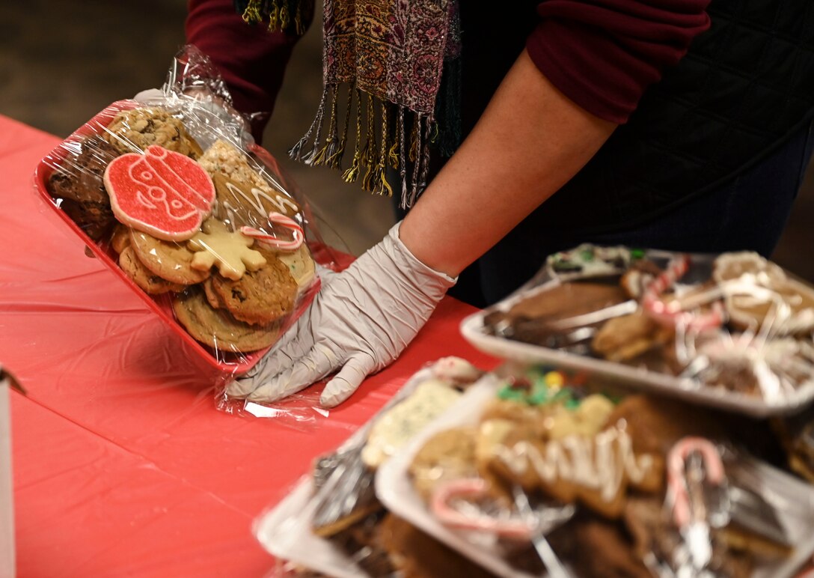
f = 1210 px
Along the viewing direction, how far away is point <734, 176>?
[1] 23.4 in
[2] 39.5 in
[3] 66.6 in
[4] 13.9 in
[2]
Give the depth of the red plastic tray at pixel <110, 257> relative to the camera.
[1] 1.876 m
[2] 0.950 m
[2]
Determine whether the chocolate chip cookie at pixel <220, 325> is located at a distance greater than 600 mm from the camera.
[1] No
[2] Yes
[2]
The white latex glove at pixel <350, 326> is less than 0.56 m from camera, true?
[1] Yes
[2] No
[2]
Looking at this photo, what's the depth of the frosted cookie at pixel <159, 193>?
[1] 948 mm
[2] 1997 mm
[1]
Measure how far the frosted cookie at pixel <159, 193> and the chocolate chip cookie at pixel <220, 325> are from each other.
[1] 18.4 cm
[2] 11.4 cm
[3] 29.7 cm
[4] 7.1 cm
[2]
